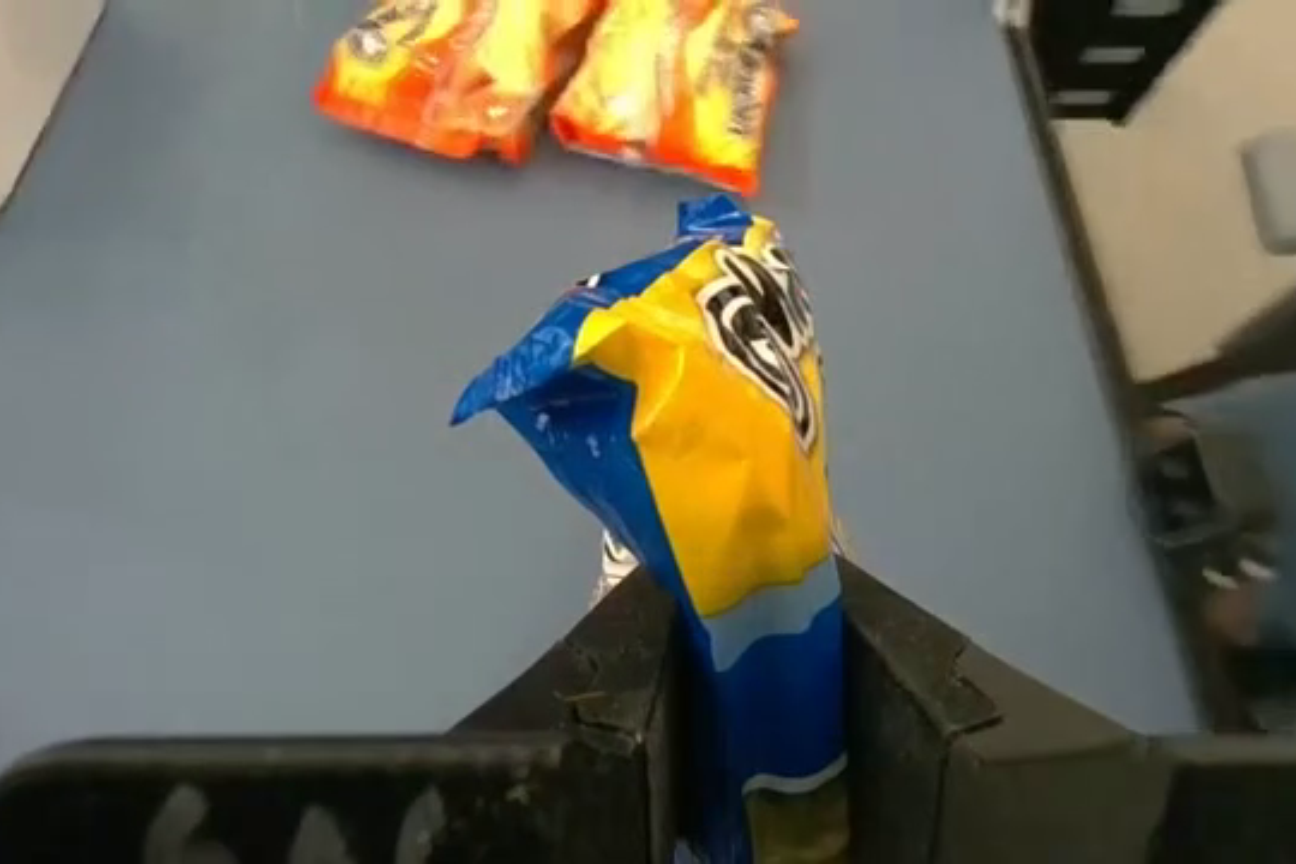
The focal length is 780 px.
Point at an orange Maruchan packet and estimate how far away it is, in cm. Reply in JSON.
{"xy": [668, 97], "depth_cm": 39.5}
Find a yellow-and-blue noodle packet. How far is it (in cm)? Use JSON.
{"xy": [656, 387], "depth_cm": 7.8}
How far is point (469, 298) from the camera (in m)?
0.39
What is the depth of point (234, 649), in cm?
31.9
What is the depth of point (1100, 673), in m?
0.34
